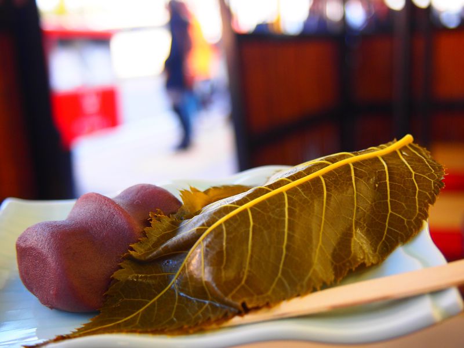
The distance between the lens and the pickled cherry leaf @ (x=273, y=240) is 196 mm.
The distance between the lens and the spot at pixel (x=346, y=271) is 197 mm.
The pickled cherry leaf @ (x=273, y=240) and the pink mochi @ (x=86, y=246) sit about 54 mm from each other.
